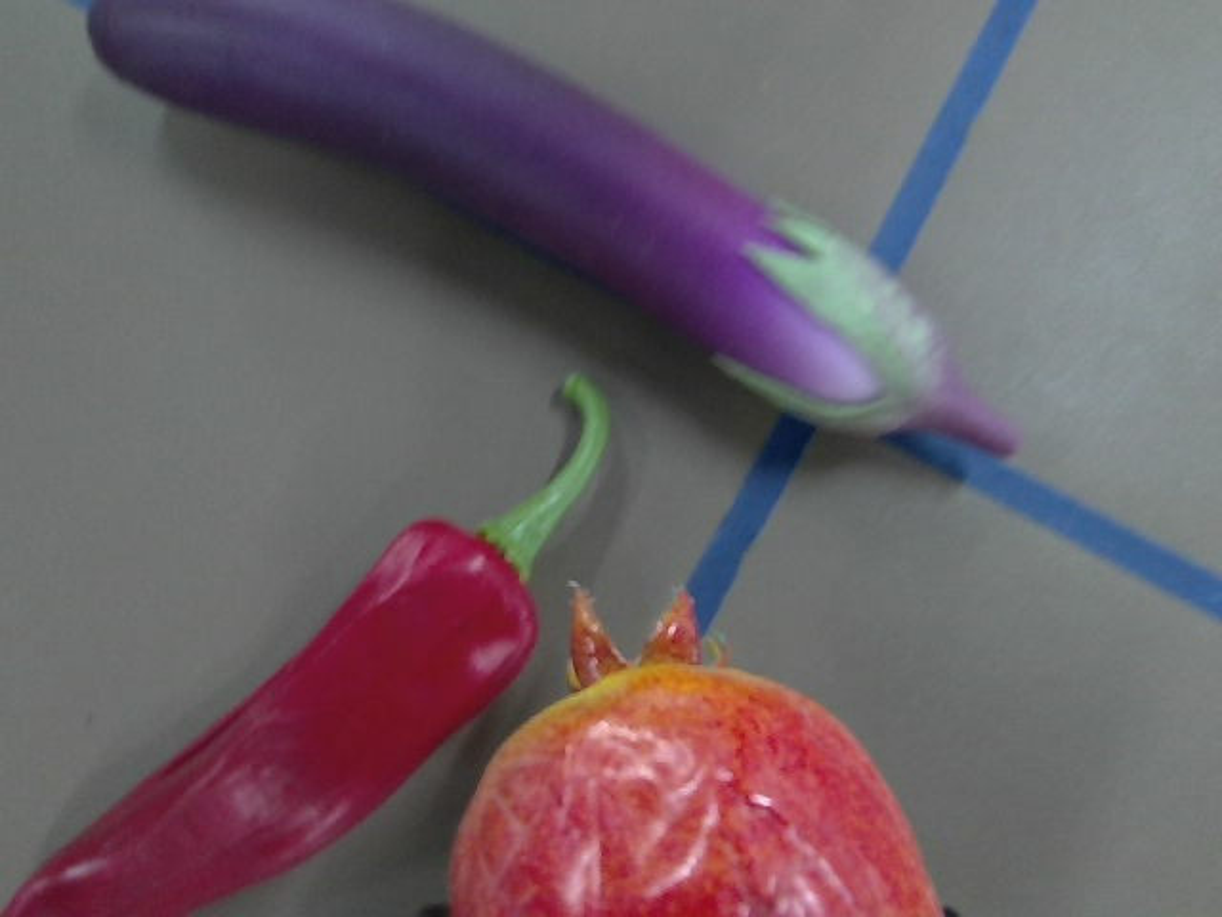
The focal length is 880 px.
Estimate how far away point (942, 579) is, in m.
0.216
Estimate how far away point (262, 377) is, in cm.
23.1
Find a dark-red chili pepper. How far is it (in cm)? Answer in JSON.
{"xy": [434, 631], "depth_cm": 19.1}
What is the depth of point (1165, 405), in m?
0.224
